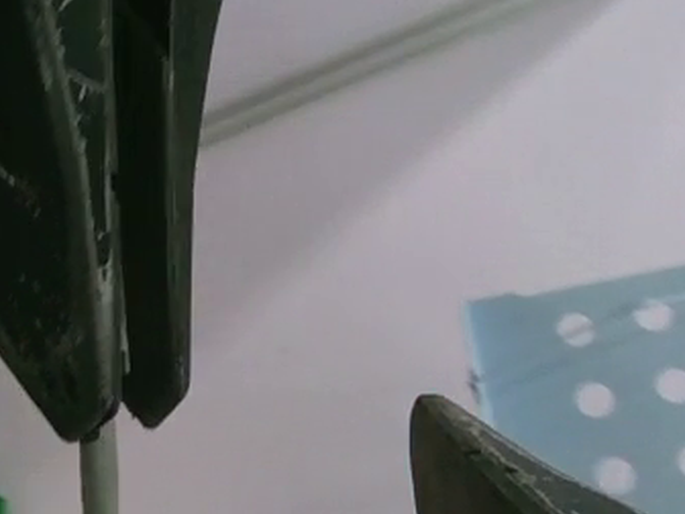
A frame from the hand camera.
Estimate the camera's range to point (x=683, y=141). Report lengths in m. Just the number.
0.88
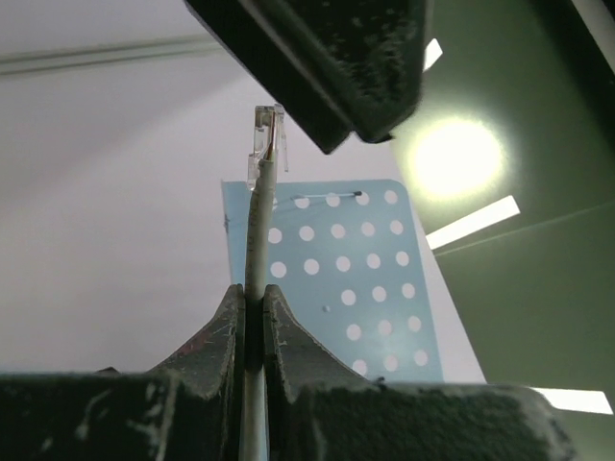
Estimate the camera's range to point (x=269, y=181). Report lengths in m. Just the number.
0.12
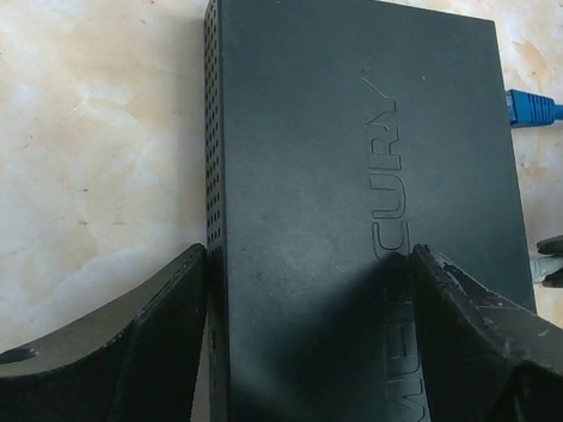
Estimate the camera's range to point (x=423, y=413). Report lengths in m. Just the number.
0.14
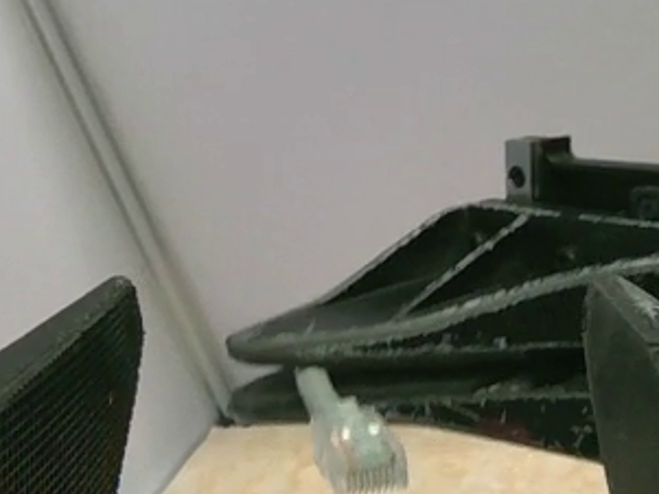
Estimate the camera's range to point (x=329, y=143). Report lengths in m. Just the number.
0.90
